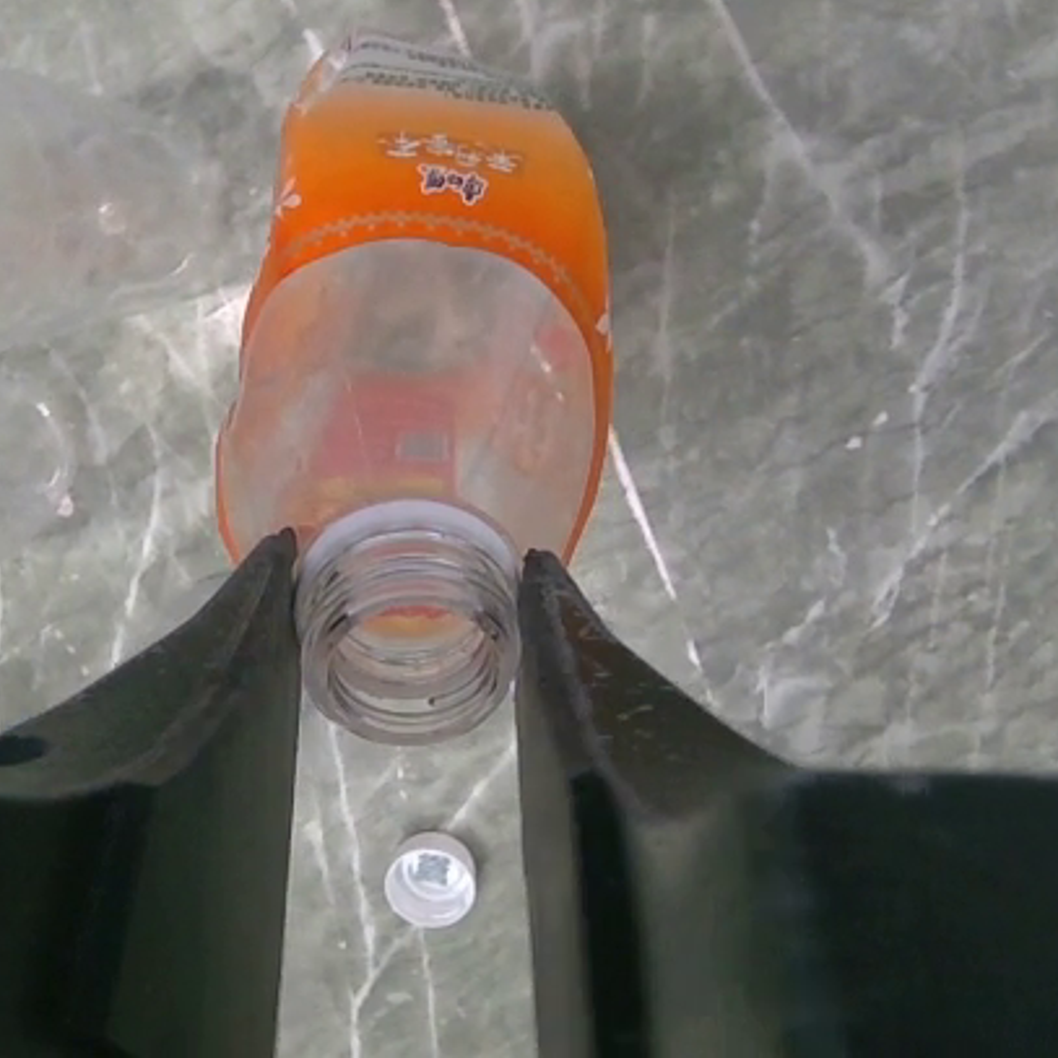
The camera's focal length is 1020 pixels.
- If the camera may only move in a straight line, which of the bottle at pixel (425, 393) or the white cap at pixel (430, 882) is the longer trip to bump?
- The white cap.
- A rope from the camera is just long enough to reach the bottle at pixel (425, 393). Would it reach the white cap at pixel (430, 882) too?
- No.
- Cropping in from just one edge, from which edge, top or bottom, would the bottle at pixel (425, 393) survive longer than the white cap at pixel (430, 882)?
- Bottom.
